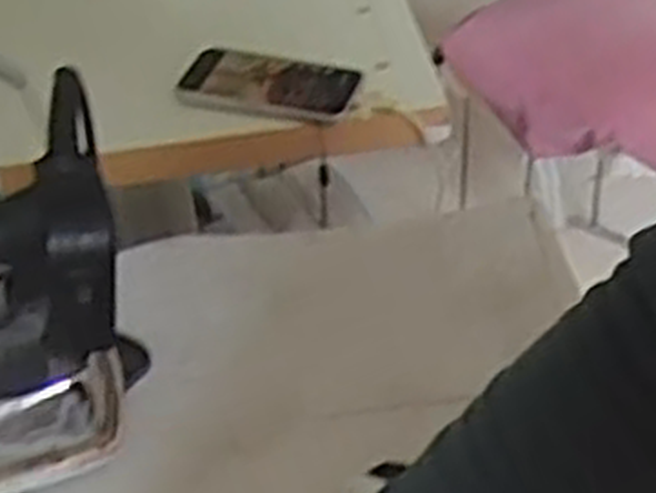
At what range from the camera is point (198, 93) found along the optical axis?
980 millimetres

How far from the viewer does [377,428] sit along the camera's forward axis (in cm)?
62.4

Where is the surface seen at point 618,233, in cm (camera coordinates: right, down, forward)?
(49.1, -2.2, 195.4)

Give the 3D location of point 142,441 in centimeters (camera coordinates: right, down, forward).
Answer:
(-9.6, 10.1, 60.3)

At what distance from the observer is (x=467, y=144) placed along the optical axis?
152.3 centimetres

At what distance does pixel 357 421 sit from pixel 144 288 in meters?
0.155

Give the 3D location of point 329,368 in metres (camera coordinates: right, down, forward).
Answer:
(0.001, 0.069, 0.659)

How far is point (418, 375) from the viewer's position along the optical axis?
656mm

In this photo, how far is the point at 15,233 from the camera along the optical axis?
54.8cm

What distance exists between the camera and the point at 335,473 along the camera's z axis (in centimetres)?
60.8

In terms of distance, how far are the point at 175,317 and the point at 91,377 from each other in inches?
3.78

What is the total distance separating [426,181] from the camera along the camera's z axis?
4.969 feet

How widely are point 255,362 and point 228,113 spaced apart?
0.356 meters

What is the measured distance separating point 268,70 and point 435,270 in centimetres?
36.8

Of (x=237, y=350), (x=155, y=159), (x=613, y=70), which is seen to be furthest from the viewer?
(x=613, y=70)

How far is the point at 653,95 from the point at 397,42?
0.348 meters

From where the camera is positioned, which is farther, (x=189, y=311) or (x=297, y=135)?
(x=297, y=135)

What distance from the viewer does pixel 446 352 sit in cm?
67.3

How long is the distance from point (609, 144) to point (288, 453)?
955 mm

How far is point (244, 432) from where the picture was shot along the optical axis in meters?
0.620

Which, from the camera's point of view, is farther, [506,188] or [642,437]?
[506,188]

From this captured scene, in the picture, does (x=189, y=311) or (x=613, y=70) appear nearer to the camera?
(x=189, y=311)

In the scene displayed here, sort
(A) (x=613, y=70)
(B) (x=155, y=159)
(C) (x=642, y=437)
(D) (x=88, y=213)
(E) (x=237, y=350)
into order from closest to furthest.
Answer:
(C) (x=642, y=437) → (D) (x=88, y=213) → (E) (x=237, y=350) → (B) (x=155, y=159) → (A) (x=613, y=70)
